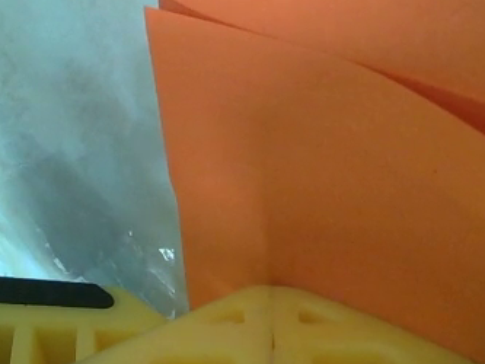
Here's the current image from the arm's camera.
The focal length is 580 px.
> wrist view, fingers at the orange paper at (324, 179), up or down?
up
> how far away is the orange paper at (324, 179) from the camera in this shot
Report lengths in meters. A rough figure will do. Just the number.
0.08
